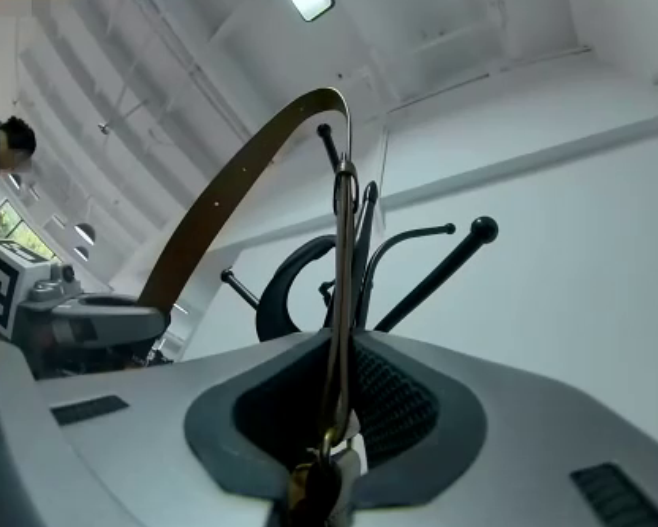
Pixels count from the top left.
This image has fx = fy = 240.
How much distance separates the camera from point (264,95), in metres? The depth is 1.884 metres.
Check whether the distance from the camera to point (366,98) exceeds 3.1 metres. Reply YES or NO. NO.
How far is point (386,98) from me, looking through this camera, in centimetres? That's 146.9 centimetres.
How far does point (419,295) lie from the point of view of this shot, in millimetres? Close to 200 millimetres.
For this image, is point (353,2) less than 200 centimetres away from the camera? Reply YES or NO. YES.
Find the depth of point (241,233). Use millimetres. Somewhere near 1658 millimetres.
